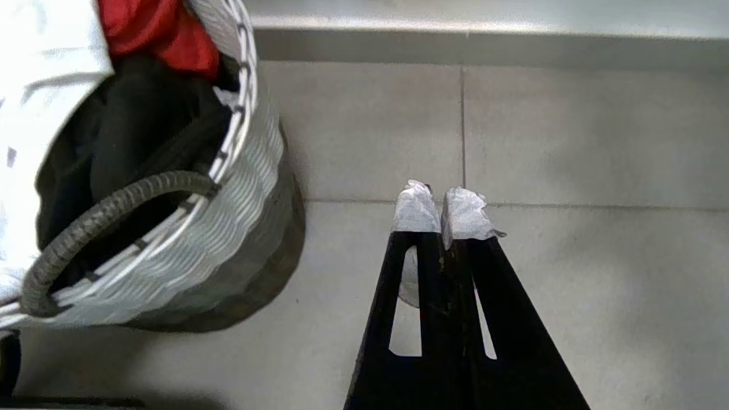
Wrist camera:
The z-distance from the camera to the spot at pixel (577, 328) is 64.4 cm.
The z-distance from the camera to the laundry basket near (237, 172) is 39.6 cm.
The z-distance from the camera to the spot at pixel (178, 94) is 43.3 cm.
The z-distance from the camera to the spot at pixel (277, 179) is 48.7 cm.
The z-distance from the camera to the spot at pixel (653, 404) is 60.4 cm.
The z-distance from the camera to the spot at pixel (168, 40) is 47.8 cm.
